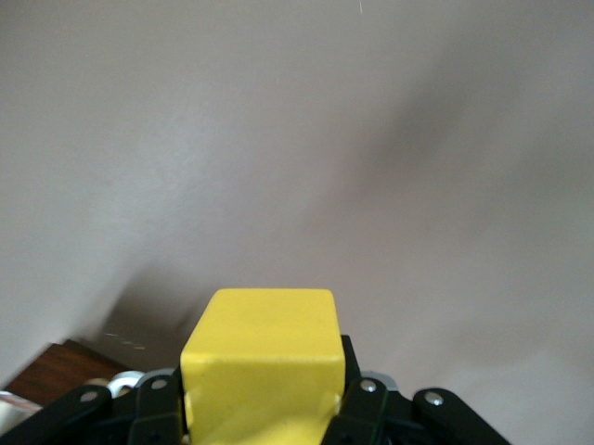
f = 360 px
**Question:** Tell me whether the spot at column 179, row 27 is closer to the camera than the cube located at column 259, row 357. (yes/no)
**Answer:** no

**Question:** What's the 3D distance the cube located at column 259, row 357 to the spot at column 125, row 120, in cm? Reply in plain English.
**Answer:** As the crow flies, the cube located at column 259, row 357 to the spot at column 125, row 120 is 42.2 cm.

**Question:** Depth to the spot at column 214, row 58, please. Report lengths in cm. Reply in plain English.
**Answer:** Relative to the camera, the spot at column 214, row 58 sits at a depth of 43.1 cm.

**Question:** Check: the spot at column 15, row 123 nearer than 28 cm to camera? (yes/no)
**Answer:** no

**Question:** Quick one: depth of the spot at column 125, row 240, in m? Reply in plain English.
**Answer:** The estimated depth of the spot at column 125, row 240 from the camera is 0.481 m.

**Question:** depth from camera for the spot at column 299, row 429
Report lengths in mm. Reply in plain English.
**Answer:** The spot at column 299, row 429 is at a depth of 119 mm.

